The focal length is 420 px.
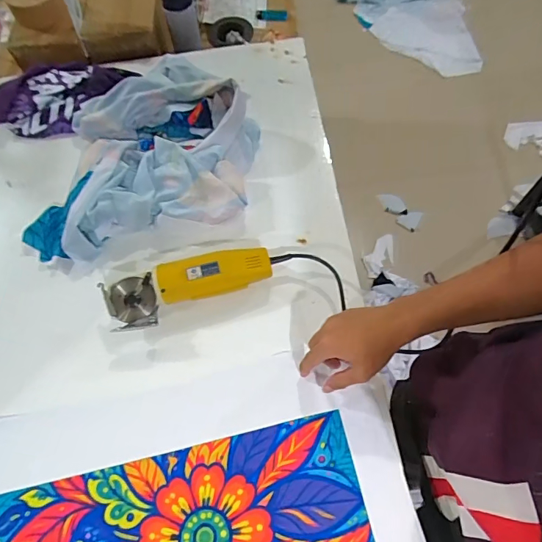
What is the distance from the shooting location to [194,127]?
29.13 inches

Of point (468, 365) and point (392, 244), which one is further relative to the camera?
point (392, 244)

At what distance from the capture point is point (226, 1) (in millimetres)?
1215

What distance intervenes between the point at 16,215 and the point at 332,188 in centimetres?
56.7

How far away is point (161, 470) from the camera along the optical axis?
54.1 centimetres

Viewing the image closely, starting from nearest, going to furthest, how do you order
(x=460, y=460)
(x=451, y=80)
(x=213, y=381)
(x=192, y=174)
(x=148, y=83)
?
(x=460, y=460)
(x=213, y=381)
(x=192, y=174)
(x=148, y=83)
(x=451, y=80)

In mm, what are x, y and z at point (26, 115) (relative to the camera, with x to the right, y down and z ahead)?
(-475, -301, 809)

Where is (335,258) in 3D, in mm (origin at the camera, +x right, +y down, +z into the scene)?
(103, -20, 659)

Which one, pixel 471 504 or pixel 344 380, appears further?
pixel 344 380

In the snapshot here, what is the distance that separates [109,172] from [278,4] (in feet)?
2.713

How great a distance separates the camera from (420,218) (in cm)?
157.7

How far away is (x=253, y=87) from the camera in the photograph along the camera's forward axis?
82.3cm

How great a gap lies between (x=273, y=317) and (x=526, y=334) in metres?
0.323

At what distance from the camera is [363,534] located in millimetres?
494

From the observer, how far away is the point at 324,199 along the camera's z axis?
70.5cm

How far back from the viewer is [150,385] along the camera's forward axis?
59.8 cm

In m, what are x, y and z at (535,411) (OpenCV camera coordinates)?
(0.224, 0.119, 0.354)

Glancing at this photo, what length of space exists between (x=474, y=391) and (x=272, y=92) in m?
0.643

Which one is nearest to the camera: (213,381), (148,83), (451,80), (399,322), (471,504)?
(471,504)

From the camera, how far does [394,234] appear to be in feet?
5.050

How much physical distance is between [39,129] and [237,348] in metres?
0.596

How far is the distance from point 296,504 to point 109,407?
0.288 metres

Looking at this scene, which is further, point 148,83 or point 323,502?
point 148,83
